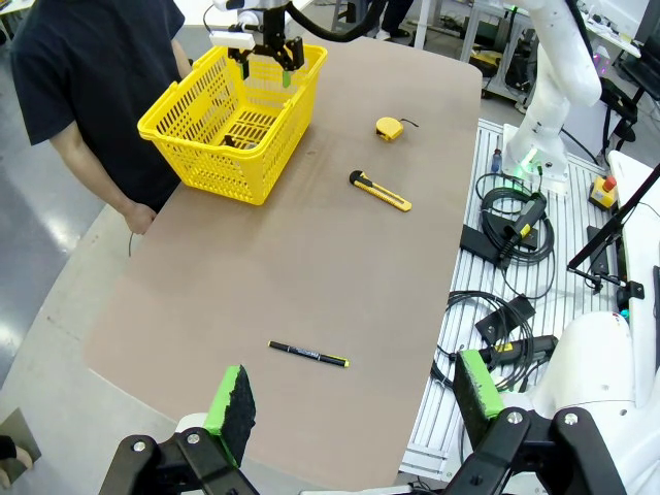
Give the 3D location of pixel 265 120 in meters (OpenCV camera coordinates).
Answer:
(-0.151, -0.316, 0.859)

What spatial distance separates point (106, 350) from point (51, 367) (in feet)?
4.209

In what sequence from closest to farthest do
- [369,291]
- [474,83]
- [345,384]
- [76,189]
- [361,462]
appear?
[361,462]
[345,384]
[369,291]
[474,83]
[76,189]

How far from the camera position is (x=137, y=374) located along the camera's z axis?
22.10 inches

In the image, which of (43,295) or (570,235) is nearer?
(570,235)

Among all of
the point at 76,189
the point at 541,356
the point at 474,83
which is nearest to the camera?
the point at 541,356

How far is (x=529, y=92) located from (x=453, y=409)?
7.904 ft

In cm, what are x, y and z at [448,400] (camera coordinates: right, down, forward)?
(24.0, 30.0, 68.0)

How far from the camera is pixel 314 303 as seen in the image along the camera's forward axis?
63.5 centimetres

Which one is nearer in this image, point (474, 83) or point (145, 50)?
point (145, 50)

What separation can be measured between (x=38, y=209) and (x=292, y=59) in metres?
2.166

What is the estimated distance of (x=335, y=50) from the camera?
3.420ft

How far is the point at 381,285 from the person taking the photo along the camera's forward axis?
0.655 meters

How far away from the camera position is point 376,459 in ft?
1.660

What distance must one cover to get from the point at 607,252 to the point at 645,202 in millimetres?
246

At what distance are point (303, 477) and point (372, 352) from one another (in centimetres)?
23.2

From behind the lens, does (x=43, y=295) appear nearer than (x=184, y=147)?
No

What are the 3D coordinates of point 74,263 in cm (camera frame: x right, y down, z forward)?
(-134.4, 6.8, 166.4)

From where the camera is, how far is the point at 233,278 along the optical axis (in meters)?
0.655

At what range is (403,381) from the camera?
569 millimetres

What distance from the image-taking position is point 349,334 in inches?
23.96

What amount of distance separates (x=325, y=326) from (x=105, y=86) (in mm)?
658

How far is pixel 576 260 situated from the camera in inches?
28.05
